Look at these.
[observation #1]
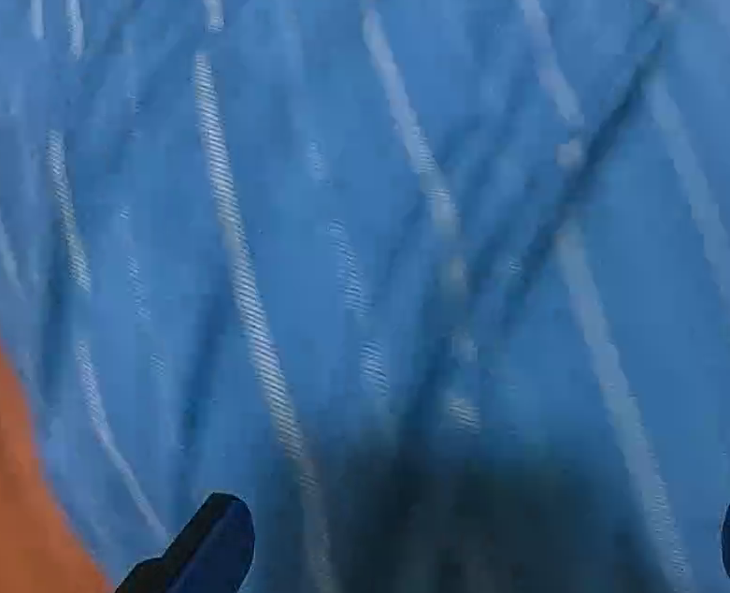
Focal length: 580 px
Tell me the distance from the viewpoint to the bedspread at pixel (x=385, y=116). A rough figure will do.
Approx. 15 cm.
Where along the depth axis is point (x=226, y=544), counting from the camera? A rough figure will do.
Approx. 10 cm.
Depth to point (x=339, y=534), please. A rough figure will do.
Approx. 13 cm.
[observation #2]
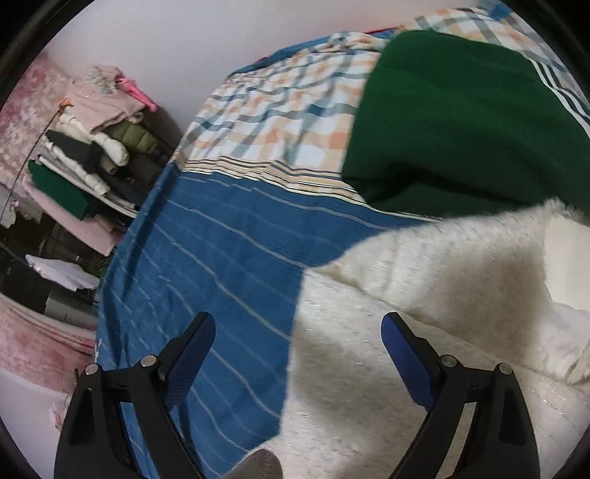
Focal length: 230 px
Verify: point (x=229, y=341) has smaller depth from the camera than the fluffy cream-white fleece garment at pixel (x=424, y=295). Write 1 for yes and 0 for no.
0
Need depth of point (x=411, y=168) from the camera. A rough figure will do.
Approx. 16 cm.
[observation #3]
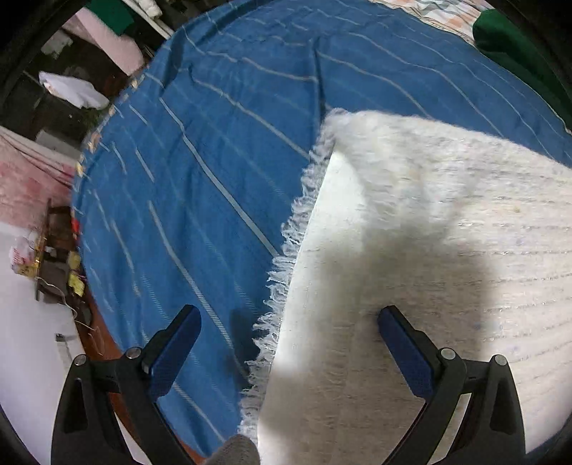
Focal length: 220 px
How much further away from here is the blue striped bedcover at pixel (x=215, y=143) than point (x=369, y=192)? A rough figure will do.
Approx. 4 cm.
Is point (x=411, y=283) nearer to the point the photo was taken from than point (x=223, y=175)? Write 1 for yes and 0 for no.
1
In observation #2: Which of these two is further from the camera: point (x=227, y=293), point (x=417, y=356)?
Point (x=227, y=293).
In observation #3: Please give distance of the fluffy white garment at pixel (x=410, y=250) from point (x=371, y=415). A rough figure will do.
Approx. 9 cm.
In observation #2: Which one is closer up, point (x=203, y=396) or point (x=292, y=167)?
Point (x=203, y=396).
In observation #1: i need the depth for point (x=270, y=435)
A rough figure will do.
Approx. 14 cm.
